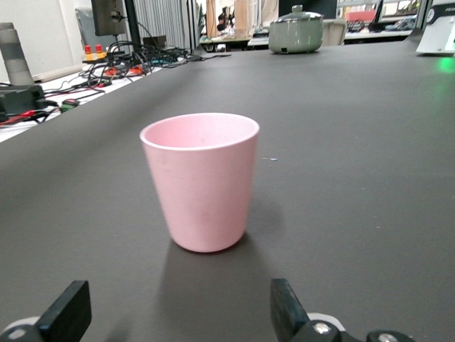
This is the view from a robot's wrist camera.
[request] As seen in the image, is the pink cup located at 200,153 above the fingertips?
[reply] yes
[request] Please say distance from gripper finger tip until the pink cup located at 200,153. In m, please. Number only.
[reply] 0.080
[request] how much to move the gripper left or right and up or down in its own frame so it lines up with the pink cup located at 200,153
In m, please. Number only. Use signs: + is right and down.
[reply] 0.010, -0.078
